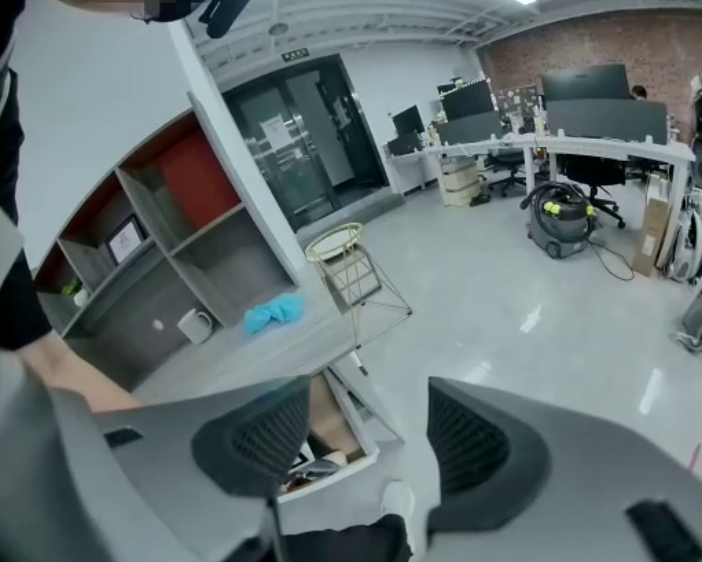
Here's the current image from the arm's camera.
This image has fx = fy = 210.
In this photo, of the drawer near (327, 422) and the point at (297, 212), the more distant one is the point at (297, 212).
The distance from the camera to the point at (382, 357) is 1.18 m.
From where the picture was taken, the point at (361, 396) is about 0.51 m away.
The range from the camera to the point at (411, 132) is 2.45 m.
